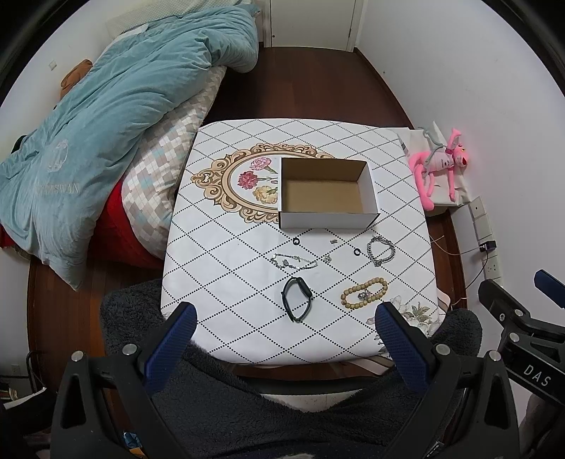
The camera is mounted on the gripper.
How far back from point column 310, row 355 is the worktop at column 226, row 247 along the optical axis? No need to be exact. 6 centimetres
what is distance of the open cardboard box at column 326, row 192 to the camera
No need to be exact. 44 centimetres
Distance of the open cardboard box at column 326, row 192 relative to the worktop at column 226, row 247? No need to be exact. 23 centimetres
